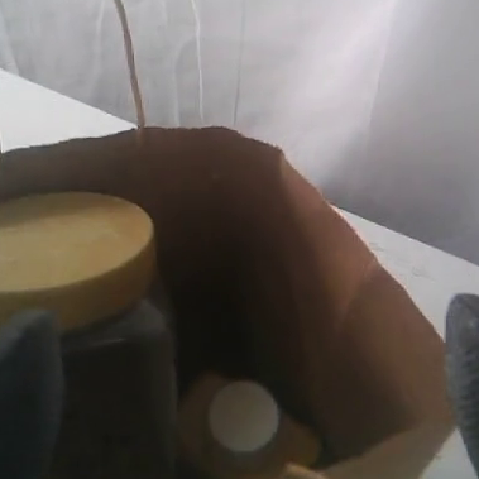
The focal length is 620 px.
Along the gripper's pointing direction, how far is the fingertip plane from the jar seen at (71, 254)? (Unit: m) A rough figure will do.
0.12 m.
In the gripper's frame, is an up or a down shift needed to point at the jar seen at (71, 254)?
Down.
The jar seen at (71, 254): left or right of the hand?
Left.
